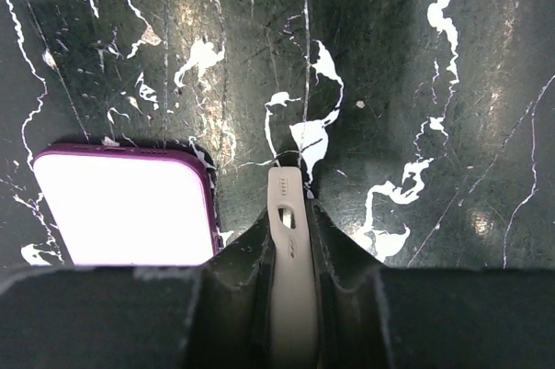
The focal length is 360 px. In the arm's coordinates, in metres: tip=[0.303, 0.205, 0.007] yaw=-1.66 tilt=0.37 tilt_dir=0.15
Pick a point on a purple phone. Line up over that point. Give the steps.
Purple phone: at (130, 206)
Where the gripper would land: (293, 203)
Gap right in the image ~ -0.067 m
Gap up in the image ~ 0.001 m
Image right, in the arm's axes = (cos(yaw), sin(yaw)) = (cos(-1.66), sin(-1.66)) = (-0.089, -0.996)
Image up, in the arm's axes = (-sin(yaw), cos(yaw)) = (0.996, -0.089)
Move = gap right * image right + gap up * image up = -0.067 * (-0.089, -0.996) + 0.001 * (0.996, -0.089) = (0.007, 0.067) m
Goal = tip + move = (0.303, 0.205) + (0.007, 0.067) = (0.310, 0.272) m
Distance to move = sqrt(0.007**2 + 0.067**2) = 0.067 m
Lined up before moving (within 0.02 m)? 0.067 >= 0.02, so no
